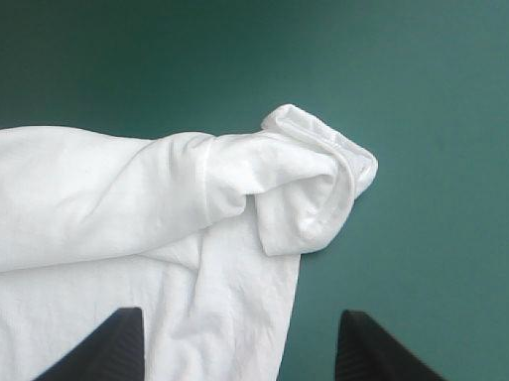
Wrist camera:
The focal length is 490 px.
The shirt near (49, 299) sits twenty-seven centimetres from the gripper's fingertips.
